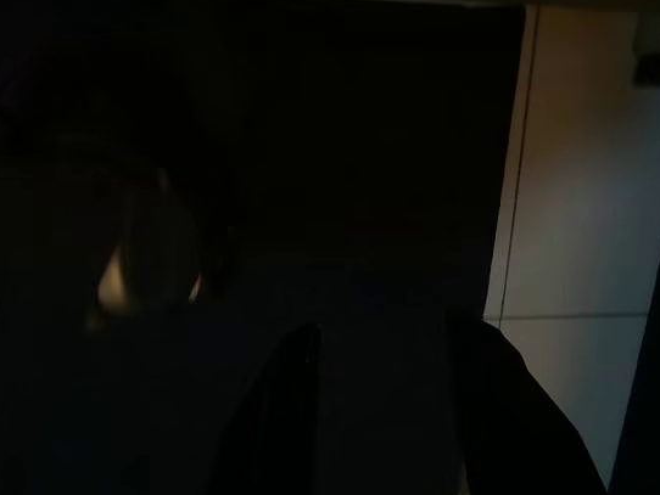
camera-to-point (460, 265) distance: 47.8cm.
nearest to cam (point (487, 223)|point (600, 325)): Point (487, 223).
point (469, 286) z-depth: 49.4cm.
point (485, 263) observed depth: 50.2cm.
viewer distance to point (497, 181): 47.2cm.
distance from camera to point (308, 303): 44.2cm.
